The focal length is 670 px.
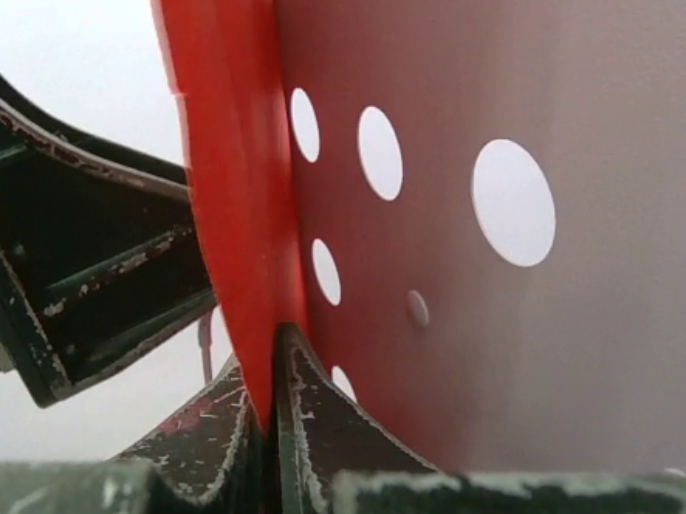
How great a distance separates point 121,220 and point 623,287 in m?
0.133

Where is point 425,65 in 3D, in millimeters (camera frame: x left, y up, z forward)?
(-15, 35, 123)

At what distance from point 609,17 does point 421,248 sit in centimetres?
6.4

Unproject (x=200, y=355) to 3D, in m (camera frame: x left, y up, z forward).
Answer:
(0.143, -0.098, 0.661)

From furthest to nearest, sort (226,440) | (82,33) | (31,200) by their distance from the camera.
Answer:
(82,33) > (31,200) > (226,440)

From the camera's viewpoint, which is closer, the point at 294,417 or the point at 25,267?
the point at 294,417

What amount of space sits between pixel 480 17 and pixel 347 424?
0.213 feet

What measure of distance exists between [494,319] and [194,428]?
0.060 meters

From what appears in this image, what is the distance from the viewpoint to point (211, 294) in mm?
199

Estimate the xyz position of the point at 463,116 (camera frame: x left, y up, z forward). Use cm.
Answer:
(-2.1, 2.4, 11.7)

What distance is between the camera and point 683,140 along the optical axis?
8.1 centimetres

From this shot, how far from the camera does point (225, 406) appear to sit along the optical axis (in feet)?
0.312

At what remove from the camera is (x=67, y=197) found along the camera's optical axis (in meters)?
0.174

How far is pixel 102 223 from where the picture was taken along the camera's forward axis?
0.589 ft

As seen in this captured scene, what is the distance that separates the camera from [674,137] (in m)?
0.082

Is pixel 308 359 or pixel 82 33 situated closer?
pixel 308 359

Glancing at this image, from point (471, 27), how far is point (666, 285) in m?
0.049

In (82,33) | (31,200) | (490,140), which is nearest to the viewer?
(490,140)

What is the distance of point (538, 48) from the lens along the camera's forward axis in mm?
97

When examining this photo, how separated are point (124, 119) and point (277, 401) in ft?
1.797

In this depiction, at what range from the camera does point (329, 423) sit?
9.1cm

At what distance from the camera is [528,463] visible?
124 millimetres

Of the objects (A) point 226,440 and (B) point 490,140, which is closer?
(A) point 226,440
